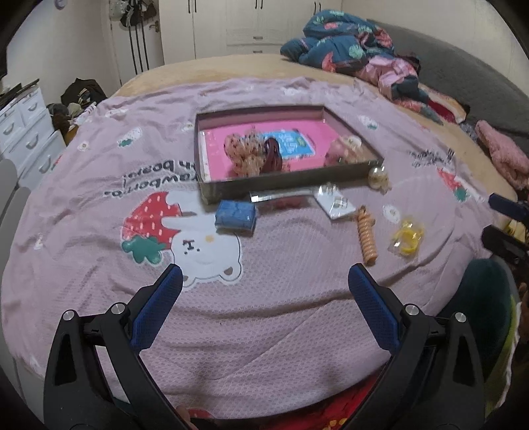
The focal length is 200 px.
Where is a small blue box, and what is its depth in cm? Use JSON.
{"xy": [234, 215], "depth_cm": 22.5}
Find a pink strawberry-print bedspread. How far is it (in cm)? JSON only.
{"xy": [265, 330], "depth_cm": 16.5}
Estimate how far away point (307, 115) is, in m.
0.442
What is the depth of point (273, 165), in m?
0.286
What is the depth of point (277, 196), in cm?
25.4
